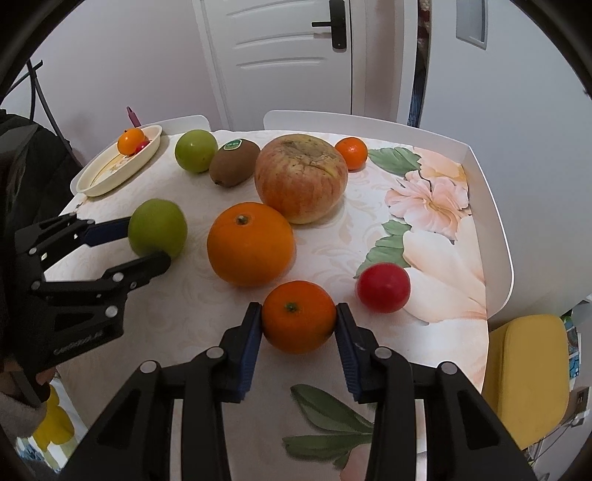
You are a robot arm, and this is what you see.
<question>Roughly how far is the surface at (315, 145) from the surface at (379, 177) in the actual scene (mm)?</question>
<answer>92 mm or so.</answer>
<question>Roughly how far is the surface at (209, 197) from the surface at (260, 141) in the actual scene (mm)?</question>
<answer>114 mm or so.</answer>
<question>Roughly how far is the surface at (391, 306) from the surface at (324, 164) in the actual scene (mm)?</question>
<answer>98 mm or so.</answer>
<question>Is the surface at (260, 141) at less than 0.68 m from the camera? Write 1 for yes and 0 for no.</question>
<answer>1</answer>
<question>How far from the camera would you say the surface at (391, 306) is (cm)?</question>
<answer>The depth is 11.8 cm.</answer>
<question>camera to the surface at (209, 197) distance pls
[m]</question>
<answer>Approximately 0.216 m.</answer>
